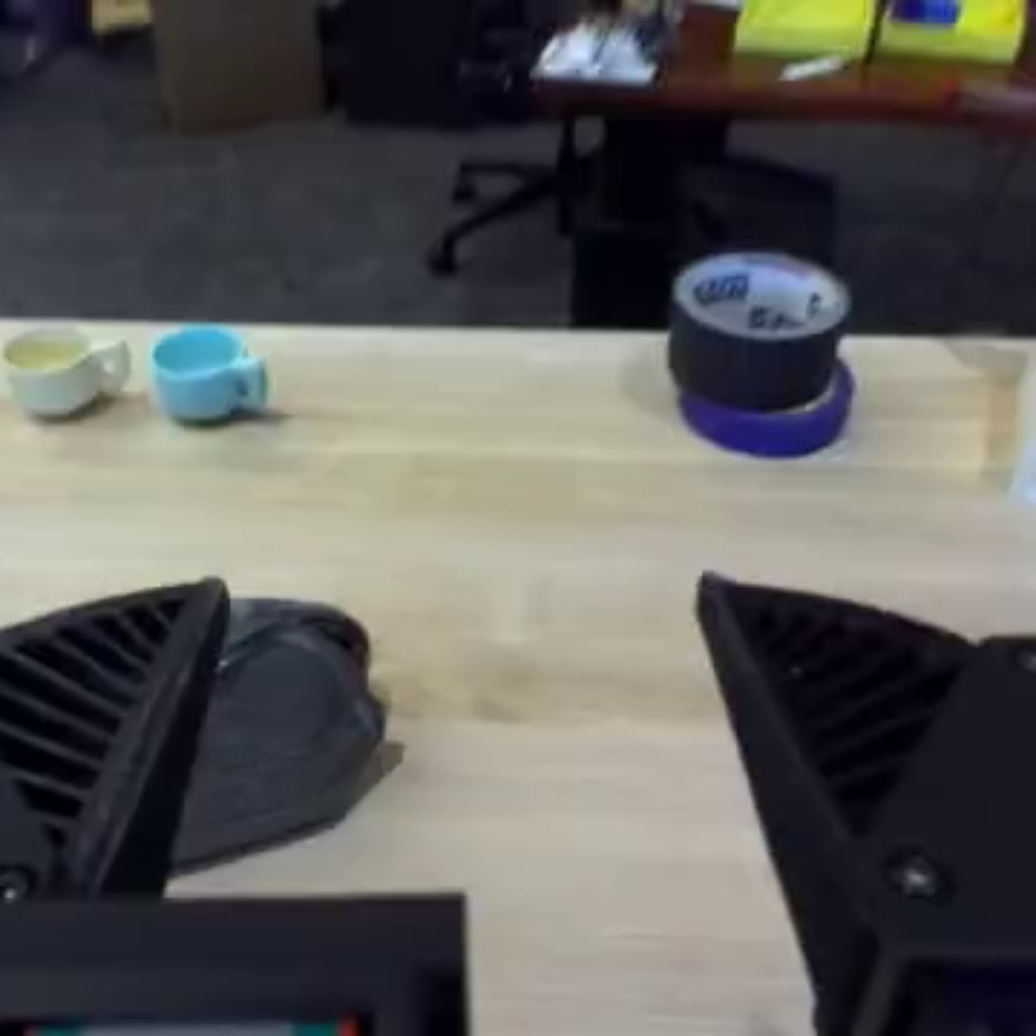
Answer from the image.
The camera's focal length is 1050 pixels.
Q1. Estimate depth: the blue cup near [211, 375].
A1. 591 millimetres

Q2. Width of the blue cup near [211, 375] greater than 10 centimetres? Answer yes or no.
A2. No

